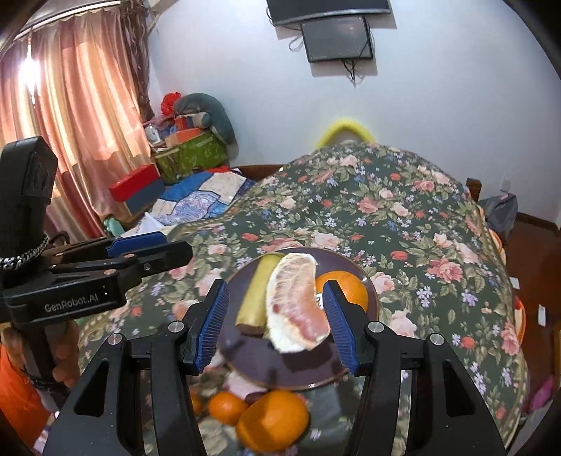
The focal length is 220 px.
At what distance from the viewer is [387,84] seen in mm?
926

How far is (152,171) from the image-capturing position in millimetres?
1009

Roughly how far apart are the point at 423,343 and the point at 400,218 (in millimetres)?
360

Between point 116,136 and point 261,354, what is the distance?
1886 mm

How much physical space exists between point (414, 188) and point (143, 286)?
0.608 meters

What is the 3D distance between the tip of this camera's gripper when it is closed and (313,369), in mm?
120

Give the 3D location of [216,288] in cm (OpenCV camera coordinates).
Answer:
(-2.9, 2.8, 10.4)

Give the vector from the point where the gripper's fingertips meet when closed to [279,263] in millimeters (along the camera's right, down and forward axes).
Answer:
(5, -2, 113)

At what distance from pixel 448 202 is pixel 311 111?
116.5 centimetres

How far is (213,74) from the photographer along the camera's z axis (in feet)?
4.365

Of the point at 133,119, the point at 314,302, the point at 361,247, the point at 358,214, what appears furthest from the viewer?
the point at 133,119

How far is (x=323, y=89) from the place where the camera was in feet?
3.723

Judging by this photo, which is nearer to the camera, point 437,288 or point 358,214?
point 437,288

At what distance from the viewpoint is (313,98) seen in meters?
1.200

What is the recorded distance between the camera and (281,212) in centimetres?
47.2

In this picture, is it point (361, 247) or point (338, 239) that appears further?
point (338, 239)

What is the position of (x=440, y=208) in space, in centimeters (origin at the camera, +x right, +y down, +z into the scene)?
(35.1, -5.0, 35.7)

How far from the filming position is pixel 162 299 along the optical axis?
28.8cm

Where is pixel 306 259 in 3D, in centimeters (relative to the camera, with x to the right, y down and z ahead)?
(3.6, 2.9, 23.6)

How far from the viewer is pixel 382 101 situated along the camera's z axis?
101.7 cm

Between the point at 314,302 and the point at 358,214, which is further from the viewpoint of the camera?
the point at 358,214

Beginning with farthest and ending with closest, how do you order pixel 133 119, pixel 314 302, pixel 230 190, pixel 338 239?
pixel 133 119, pixel 230 190, pixel 338 239, pixel 314 302

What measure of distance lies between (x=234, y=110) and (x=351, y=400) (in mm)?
1771

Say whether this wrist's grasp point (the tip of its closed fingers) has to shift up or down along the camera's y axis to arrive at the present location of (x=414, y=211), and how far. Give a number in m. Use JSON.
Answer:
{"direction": "up", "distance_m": 0.078}

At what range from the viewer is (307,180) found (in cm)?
56.3

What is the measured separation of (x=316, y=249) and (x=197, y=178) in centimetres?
94.3

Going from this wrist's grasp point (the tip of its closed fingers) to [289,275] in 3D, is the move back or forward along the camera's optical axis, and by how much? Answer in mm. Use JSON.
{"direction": "forward", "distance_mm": 96}
